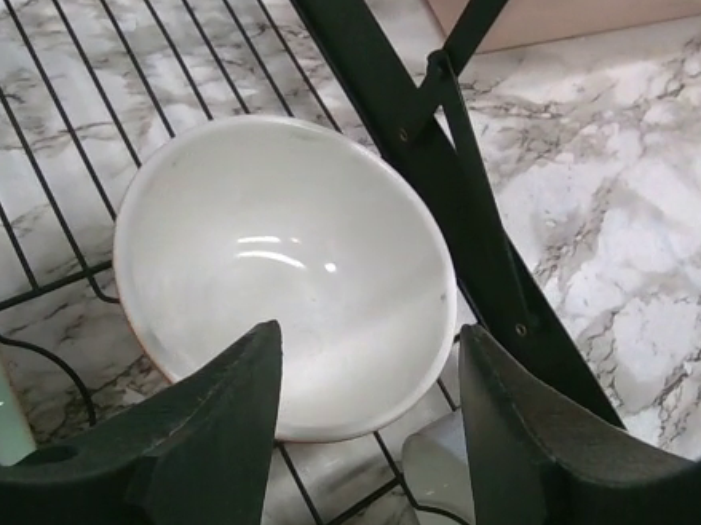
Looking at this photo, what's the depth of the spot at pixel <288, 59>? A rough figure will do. Depth: 0.33 m.
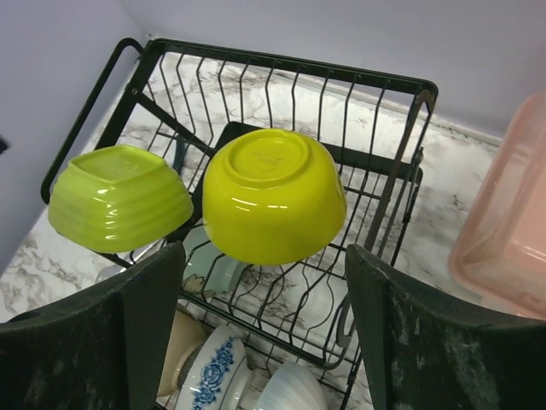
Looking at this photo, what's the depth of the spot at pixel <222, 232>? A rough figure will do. Depth: 0.23 m.
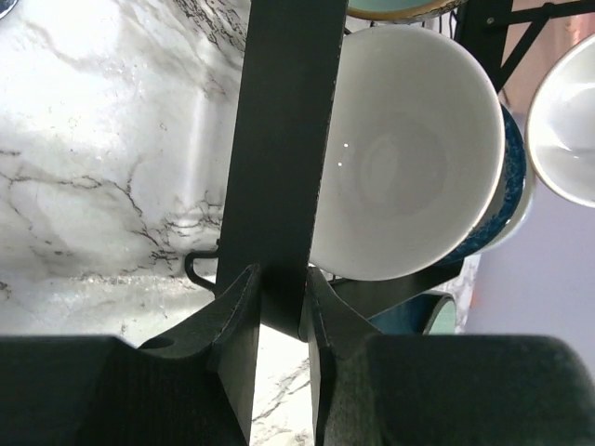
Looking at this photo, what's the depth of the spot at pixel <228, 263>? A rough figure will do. Depth: 0.16 m.
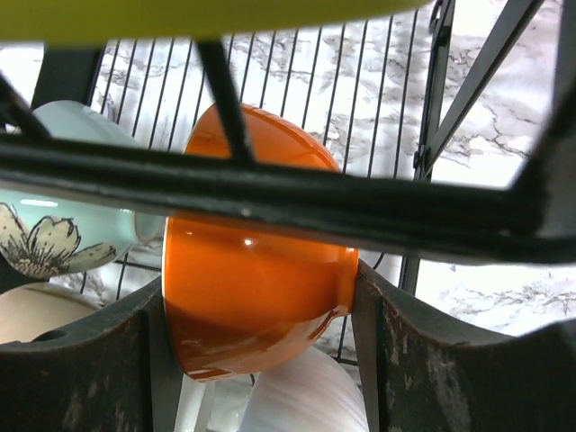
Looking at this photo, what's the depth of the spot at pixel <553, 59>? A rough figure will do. Depth: 0.26 m.
